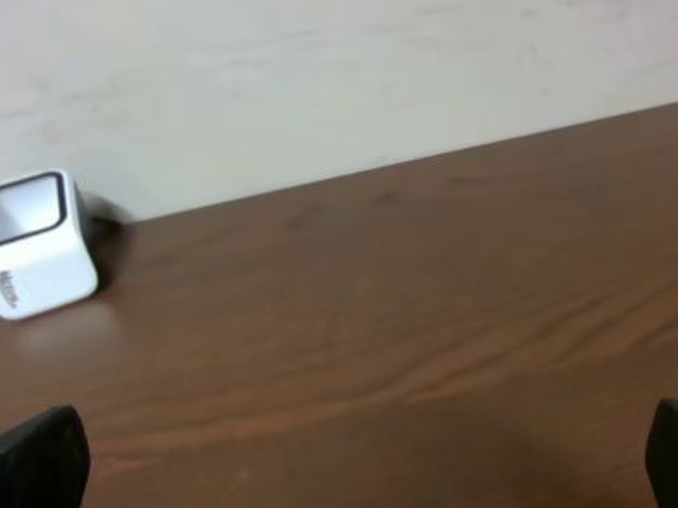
Tell me how far it is between the scanner at (33, 244) and the spot at pixel (562, 397).
1: 703 millimetres
2: 405 millimetres
2
Tell me how far it is between the spot at pixel (671, 282) and the spot at pixel (60, 316).
1: 217 millimetres
2: 460 millimetres
3: 102 millimetres
2
Tell me how far it is between the spot at pixel (273, 160) and the spot at pixel (110, 304).
1: 130 millimetres
2: 215 millimetres
2
Tell me how far it is between the spot at pixel (211, 69) and the spot at pixel (534, 359).
1: 390 millimetres
2: 610 millimetres
1
Guess how far the scanner at (33, 244) is from the lens.
1: 787 millimetres
2: 258 millimetres
3: 451 millimetres
3
please estimate depth for the spot at pixel (534, 359)
1: 315 millimetres
2: 180 millimetres
1
What's the camera's distance to the spot at pixel (110, 304)?
1: 466 millimetres
2: 292 millimetres
3: 183 millimetres
1
Say the depth of the spot at pixel (211, 69).
1: 56 millimetres
2: 526 millimetres
3: 118 millimetres
4: 249 millimetres
2
